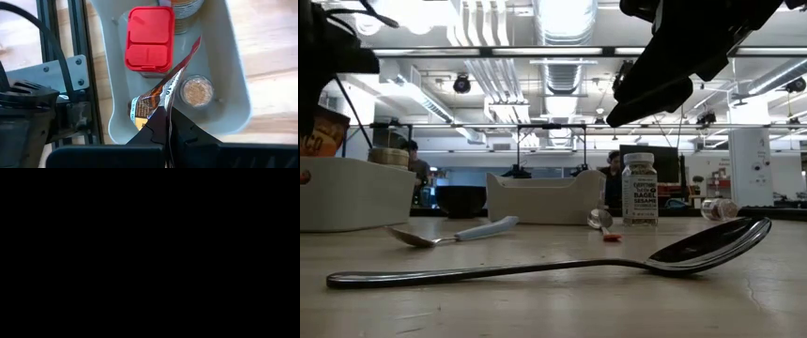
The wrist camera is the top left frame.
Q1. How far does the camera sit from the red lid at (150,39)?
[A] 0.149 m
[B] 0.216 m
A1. [A] 0.149 m

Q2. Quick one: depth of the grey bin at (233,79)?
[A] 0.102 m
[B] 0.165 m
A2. [B] 0.165 m

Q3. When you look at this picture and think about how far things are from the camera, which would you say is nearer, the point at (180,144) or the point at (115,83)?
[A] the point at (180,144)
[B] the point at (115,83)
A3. [A] the point at (180,144)

